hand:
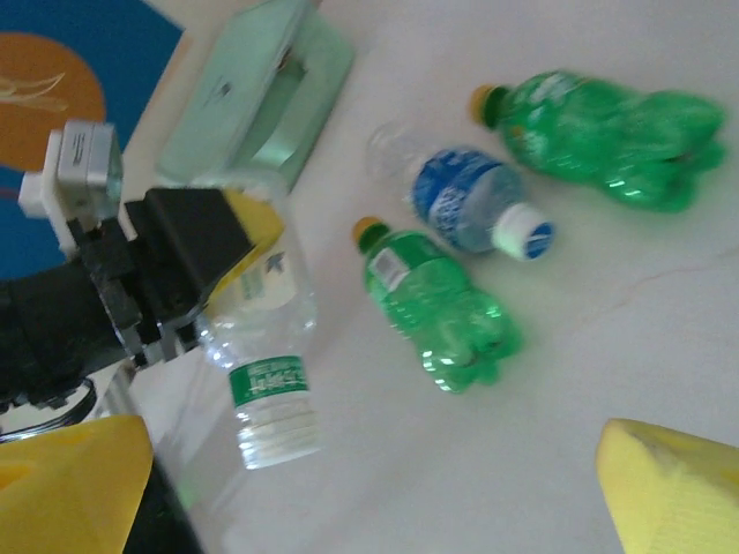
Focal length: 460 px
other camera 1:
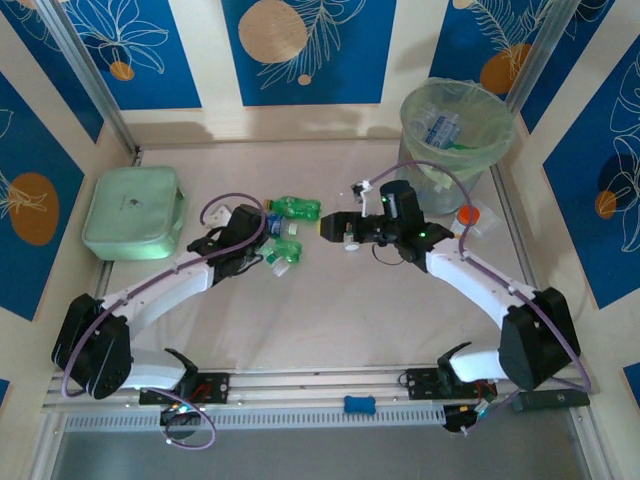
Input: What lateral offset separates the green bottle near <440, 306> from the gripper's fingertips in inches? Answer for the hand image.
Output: right 1.6 inches
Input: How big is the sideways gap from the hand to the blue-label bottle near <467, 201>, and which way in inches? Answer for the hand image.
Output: right 2.3 inches
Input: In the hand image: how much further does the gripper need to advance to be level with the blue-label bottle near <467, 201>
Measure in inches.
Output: 8.0 inches
